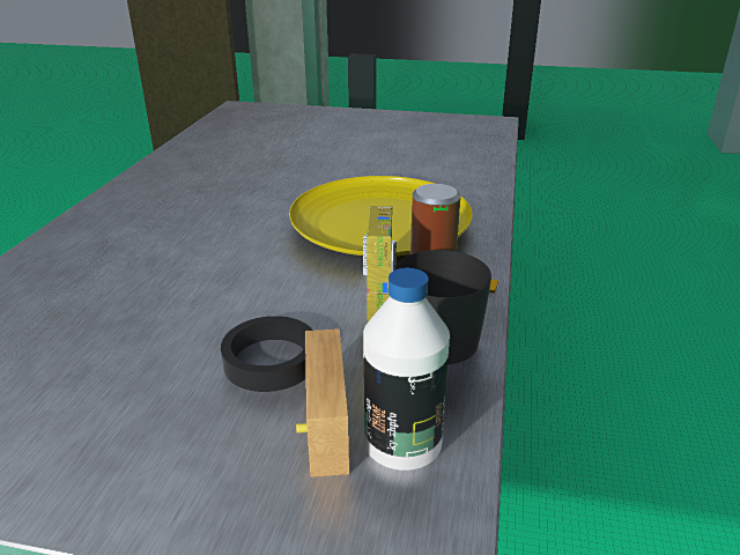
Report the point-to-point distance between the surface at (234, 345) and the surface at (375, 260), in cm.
17 cm
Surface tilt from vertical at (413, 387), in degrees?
0°
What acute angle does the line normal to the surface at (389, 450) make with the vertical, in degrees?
90°
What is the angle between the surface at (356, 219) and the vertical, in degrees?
90°
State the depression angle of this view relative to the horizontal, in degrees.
30°
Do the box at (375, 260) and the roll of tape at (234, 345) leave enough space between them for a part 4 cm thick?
yes
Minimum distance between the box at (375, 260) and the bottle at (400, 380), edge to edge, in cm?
11 cm
